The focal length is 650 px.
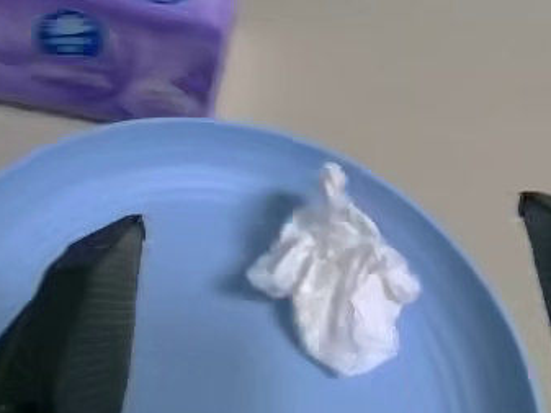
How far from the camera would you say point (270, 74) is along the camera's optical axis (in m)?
0.313

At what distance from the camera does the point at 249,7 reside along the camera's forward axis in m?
0.347

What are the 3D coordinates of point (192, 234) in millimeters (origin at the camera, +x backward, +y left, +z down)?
(-238, 31, 10)

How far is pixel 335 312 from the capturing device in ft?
0.743

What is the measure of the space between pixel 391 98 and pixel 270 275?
0.143 metres

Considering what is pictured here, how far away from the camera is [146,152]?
24.5cm

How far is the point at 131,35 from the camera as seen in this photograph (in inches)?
9.35

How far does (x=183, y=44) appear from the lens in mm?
238

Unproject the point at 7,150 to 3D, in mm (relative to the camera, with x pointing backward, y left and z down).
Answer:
(-267, 111, -23)

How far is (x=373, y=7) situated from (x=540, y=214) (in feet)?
0.945

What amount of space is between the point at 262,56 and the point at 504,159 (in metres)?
0.132

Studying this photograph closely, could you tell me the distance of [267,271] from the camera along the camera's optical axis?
227 millimetres

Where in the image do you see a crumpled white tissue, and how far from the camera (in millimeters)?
(337, 278), 232 millimeters

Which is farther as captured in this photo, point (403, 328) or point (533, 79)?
point (533, 79)

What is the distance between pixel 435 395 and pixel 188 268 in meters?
0.096

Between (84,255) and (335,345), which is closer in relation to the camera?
(84,255)

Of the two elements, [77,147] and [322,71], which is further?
[322,71]

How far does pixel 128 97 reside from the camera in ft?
0.839
